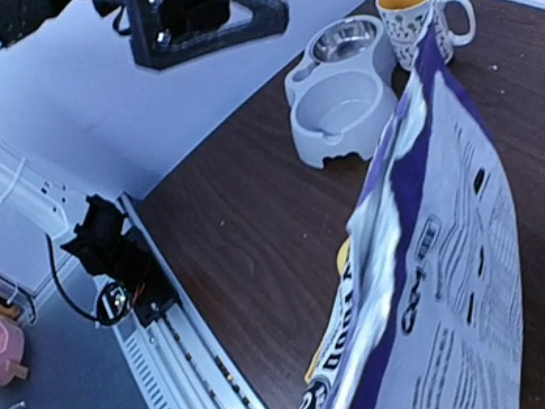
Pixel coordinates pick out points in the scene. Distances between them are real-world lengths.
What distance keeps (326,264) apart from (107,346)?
351mm

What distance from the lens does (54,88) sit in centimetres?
66.5

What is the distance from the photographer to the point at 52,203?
524mm

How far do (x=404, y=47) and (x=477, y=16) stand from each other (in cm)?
18.6

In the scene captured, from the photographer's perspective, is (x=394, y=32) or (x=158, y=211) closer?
(x=394, y=32)

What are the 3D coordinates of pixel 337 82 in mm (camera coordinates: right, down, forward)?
(94, -179, 631)

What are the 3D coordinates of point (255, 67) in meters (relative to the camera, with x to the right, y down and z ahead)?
(-0.036, -0.267, 0.840)

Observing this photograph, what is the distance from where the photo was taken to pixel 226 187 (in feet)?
2.225

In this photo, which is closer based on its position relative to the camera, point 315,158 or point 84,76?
point 315,158

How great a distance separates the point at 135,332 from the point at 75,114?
0.381m

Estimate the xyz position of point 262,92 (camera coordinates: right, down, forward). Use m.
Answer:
(-0.021, -0.203, 0.787)

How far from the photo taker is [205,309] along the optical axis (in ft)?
1.828

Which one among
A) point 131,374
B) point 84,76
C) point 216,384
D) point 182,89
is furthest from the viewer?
point 182,89

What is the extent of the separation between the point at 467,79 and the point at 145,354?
586 millimetres

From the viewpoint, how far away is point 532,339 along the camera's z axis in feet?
1.120

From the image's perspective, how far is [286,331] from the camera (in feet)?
1.571

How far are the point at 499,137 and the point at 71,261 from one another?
0.732 metres

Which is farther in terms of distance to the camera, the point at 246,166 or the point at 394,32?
the point at 246,166

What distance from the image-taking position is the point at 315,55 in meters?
0.696

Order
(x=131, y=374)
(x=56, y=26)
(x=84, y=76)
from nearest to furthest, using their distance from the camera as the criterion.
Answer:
(x=131, y=374) → (x=56, y=26) → (x=84, y=76)

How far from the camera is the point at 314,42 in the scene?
712 mm

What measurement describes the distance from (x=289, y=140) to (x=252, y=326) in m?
0.293

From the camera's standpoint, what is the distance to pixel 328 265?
504 mm
